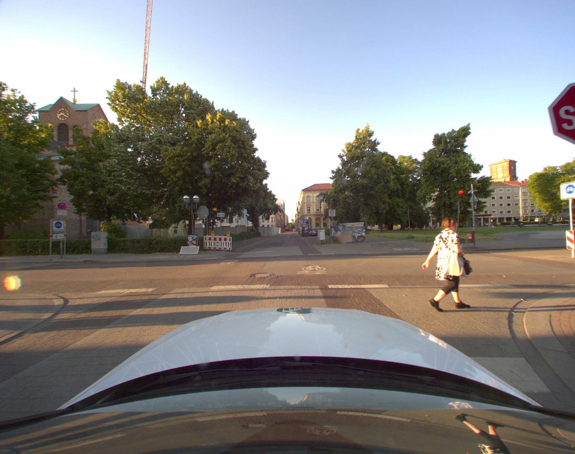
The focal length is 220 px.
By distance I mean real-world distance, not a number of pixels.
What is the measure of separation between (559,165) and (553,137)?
11512 cm

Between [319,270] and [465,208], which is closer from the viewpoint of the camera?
[319,270]

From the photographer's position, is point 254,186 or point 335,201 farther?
point 335,201

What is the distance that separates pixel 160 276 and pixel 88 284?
1.83 meters

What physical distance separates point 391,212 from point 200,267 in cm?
3459

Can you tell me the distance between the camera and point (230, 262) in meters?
9.01

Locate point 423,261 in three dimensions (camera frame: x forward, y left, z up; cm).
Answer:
(426, -261, -70)

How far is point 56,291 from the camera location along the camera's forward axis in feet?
19.0

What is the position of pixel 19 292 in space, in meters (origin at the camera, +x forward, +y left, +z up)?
(5.65, 7.15, -1.74)

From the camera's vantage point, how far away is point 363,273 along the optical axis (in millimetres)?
6529

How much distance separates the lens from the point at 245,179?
1723cm

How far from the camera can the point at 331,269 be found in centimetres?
703

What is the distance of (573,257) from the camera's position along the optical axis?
824 centimetres

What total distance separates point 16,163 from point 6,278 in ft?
50.5

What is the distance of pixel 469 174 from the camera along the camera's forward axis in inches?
650

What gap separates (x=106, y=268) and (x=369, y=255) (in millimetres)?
11189

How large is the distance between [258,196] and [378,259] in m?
12.8

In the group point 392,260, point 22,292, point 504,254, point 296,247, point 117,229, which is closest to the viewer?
point 22,292

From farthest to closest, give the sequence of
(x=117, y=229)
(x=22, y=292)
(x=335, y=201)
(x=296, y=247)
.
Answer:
1. (x=335, y=201)
2. (x=117, y=229)
3. (x=296, y=247)
4. (x=22, y=292)

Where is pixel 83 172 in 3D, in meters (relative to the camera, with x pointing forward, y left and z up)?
(29.41, 28.43, 7.14)

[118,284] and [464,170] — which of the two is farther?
[464,170]

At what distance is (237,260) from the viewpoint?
9.67m

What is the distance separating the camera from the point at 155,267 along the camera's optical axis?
8.38 meters
